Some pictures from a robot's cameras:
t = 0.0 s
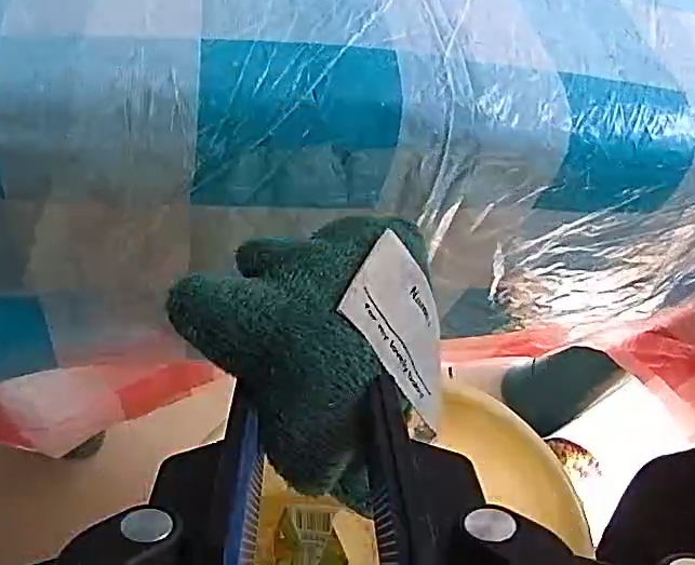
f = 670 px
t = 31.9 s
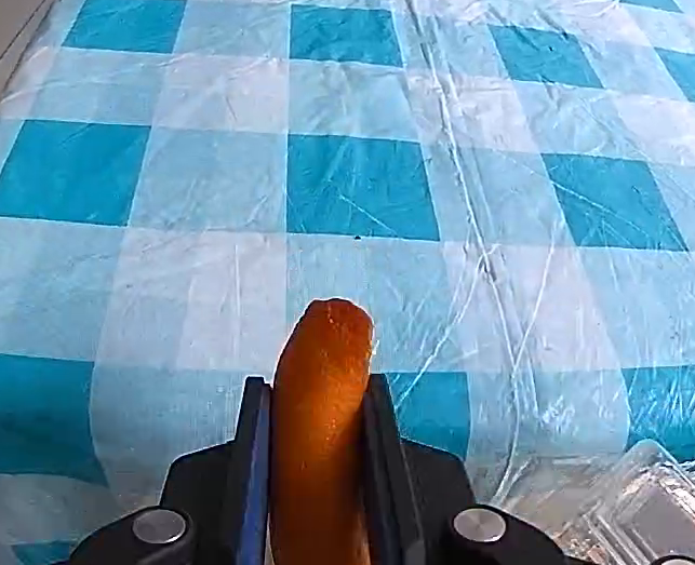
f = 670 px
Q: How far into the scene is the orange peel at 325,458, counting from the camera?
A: ~10.7 centimetres
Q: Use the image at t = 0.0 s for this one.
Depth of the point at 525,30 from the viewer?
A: ~20.2 centimetres
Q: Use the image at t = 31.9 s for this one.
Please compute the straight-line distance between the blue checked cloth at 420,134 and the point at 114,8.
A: ~17.4 centimetres
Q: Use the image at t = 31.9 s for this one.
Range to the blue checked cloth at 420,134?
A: ~27.3 centimetres
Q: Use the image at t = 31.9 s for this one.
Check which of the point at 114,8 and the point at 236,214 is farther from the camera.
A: The point at 114,8
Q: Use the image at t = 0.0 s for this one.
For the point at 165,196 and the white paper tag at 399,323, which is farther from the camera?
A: The point at 165,196
